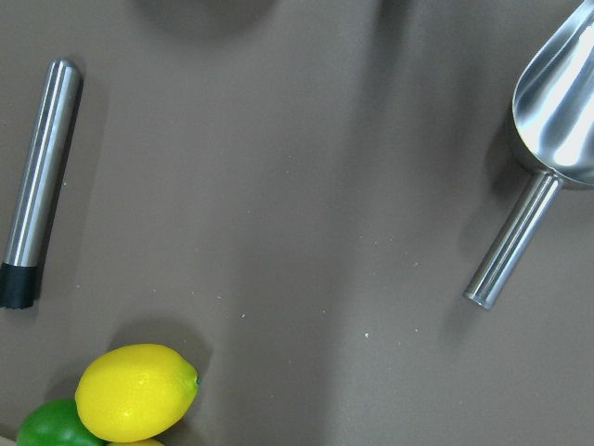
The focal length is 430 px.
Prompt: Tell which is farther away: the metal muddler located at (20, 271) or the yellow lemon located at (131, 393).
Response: The metal muddler

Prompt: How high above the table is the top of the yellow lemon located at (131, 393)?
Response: 6.1 centimeters

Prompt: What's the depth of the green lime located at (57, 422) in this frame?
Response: 32.1 centimeters

